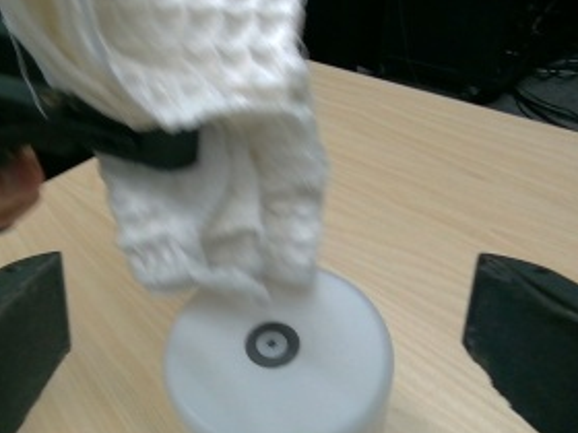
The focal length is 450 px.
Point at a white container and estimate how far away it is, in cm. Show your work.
Position in the image: (277, 368)
Edge pixels: (166, 380), (391, 380)
Size in pixels = 391 - 166 = 225 px
Real size ≈ 7.3 cm
Distance = focal length × real size / size in pixels = 450 × 7.3 / 225 = 14.6 cm
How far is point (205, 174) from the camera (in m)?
0.143
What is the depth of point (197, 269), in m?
0.148
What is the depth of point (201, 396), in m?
0.146
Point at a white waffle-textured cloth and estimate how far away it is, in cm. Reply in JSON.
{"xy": [184, 60], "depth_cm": 12.5}
